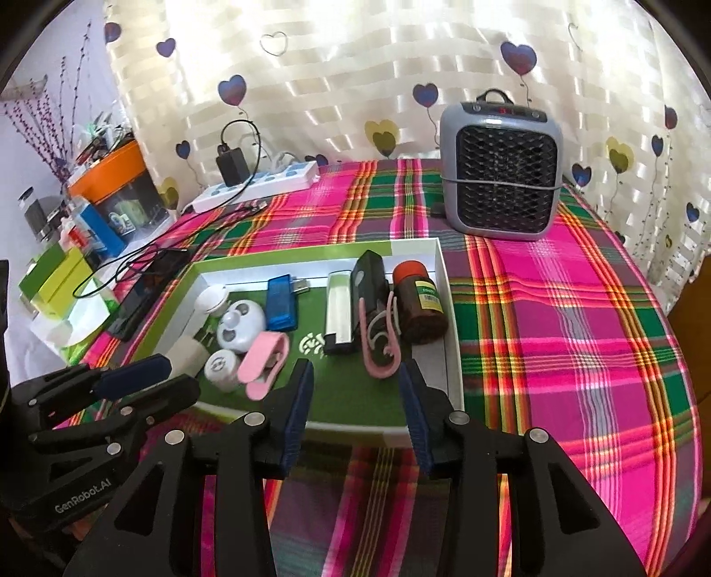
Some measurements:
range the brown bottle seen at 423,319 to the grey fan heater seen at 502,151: 15.8cm
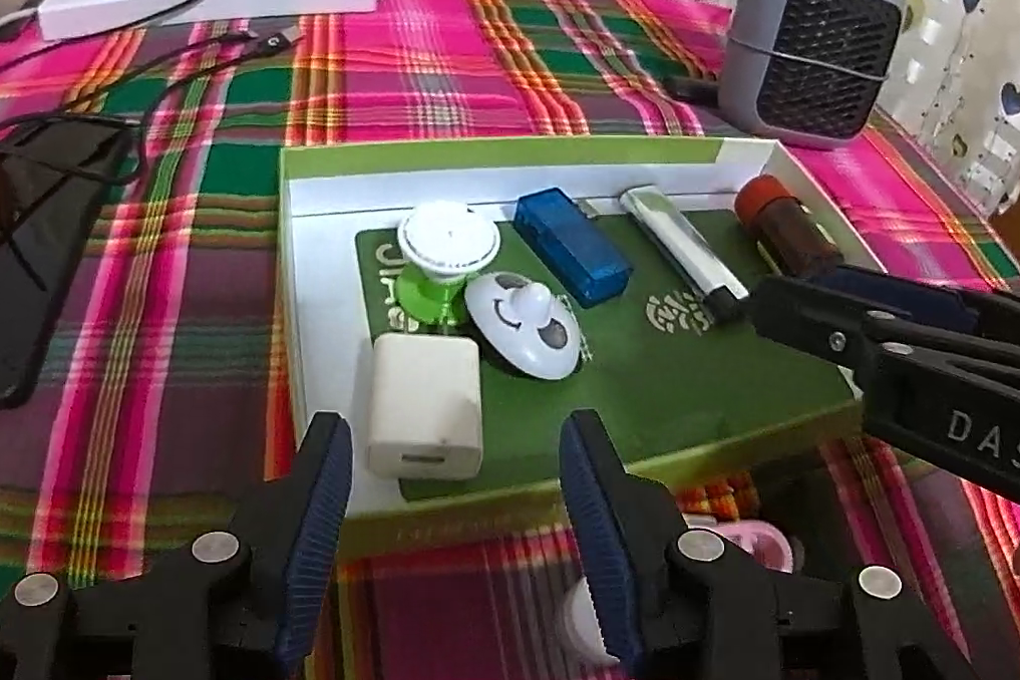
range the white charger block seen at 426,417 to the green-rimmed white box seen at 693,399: 10.1cm
